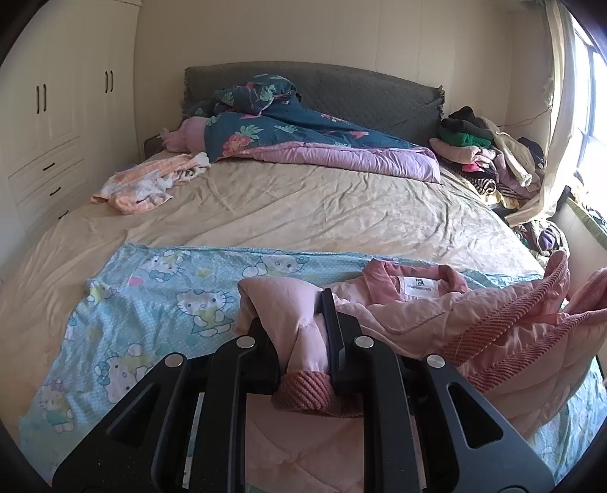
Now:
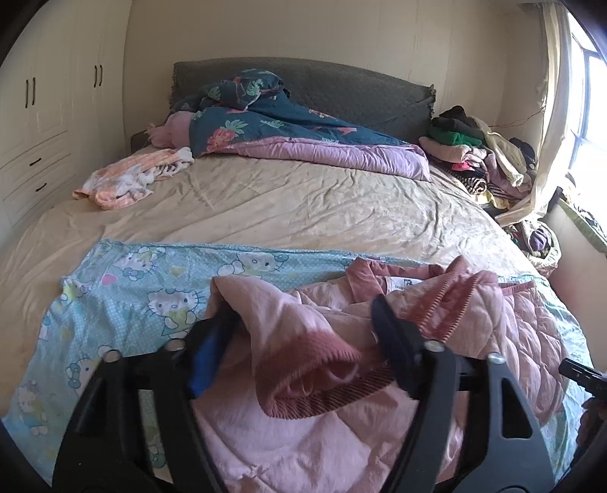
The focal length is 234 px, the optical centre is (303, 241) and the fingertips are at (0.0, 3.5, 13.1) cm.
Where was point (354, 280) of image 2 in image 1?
[370, 280]
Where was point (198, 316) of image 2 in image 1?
[227, 314]
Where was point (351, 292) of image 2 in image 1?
[367, 290]
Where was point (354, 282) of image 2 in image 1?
[369, 281]
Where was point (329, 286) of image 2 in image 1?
[347, 285]
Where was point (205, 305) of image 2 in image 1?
[233, 304]
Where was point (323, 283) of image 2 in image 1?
[341, 283]
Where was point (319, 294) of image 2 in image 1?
[339, 292]
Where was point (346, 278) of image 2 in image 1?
[363, 278]
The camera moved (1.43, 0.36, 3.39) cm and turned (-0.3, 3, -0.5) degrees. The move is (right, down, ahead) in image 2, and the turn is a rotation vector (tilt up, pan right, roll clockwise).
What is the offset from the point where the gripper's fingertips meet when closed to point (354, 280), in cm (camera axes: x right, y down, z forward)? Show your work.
Match in image 1: (370, 280)
Lens distortion: small
With the camera's turn undone = (370, 280) rotated by (0.3, -3, 0.5) degrees = (357, 279)
Parallax in x = 357 - 354 = 3 px, too small to triangulate
Depth ~ 36.4 cm
Right of the camera ~ 8.2 cm
Down from the camera ~ 6.3 cm
From the fingertips = (right, down, depth) - fingertips = (8.2, 6.3, 36.4) - (0.0, 3.5, 13.1) = (8.2, 2.8, 23.3) cm
Would the fingertips close on that exact spot? no
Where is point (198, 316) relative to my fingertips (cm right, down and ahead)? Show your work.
Match in image 1: (227, 314)
Lens distortion: too large to triangulate
Depth ~ 32.2 cm
Right of the camera ~ -16.1 cm
Down from the camera ~ 11.5 cm
From the fingertips = (right, down, depth) - fingertips = (-16.1, 11.5, 32.2) - (0.0, 3.5, 13.1) = (-16.1, 8.0, 19.1) cm
Would the fingertips close on that exact spot? no
